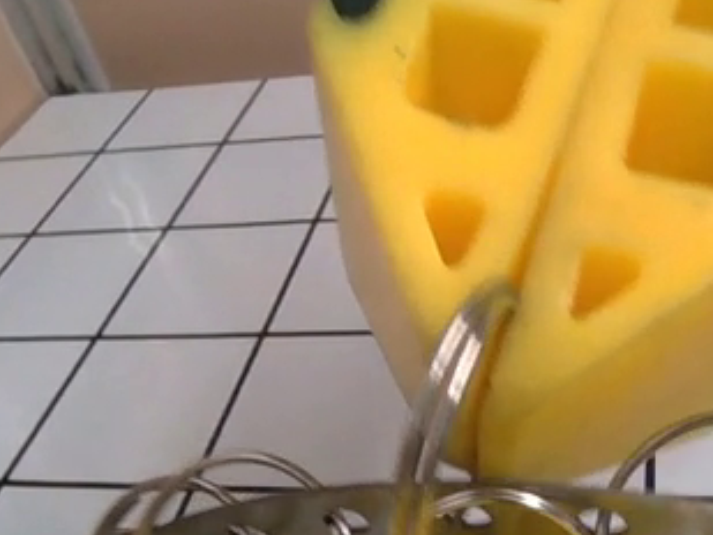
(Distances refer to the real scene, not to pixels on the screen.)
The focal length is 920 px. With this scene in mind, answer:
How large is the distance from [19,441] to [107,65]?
48.9 cm

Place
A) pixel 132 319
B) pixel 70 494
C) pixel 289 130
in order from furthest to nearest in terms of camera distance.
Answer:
pixel 289 130 > pixel 132 319 > pixel 70 494

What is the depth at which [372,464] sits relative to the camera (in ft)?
1.293

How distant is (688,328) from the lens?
69 mm

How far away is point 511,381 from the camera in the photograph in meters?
0.067

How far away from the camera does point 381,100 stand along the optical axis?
0.077 metres

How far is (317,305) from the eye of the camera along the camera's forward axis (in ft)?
1.614

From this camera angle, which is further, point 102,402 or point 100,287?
point 100,287

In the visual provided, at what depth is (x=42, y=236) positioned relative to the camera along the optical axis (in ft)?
2.047

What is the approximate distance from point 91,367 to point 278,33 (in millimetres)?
397

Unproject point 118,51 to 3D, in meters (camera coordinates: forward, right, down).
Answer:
(0.859, -0.208, -0.190)

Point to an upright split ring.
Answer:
[441,381]

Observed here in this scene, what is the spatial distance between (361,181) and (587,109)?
19mm

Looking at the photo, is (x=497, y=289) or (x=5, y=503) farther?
(x=5, y=503)

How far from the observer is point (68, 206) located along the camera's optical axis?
0.647 m

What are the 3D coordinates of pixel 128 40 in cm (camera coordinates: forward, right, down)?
(84.9, -19.7, -19.8)

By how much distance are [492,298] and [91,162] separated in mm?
658

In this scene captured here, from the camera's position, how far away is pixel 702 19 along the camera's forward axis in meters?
0.079
